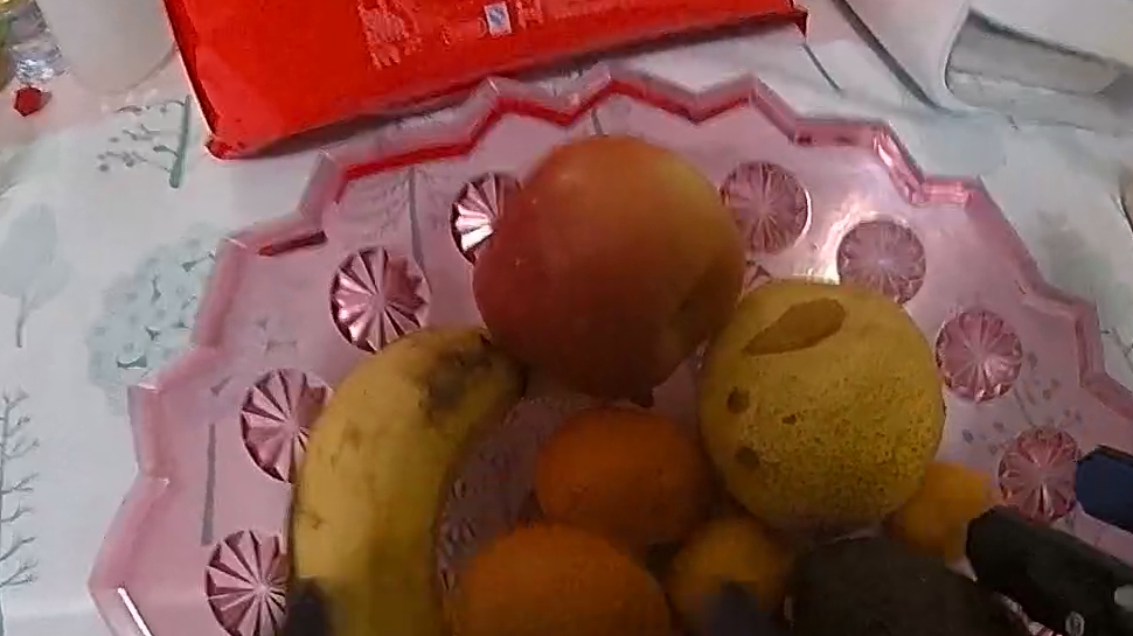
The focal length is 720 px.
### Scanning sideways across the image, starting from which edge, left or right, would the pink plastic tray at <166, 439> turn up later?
right

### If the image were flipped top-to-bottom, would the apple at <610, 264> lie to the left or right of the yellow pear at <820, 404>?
left

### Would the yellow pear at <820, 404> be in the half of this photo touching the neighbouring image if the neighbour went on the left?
no

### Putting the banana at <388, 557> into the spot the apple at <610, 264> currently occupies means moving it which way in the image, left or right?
right

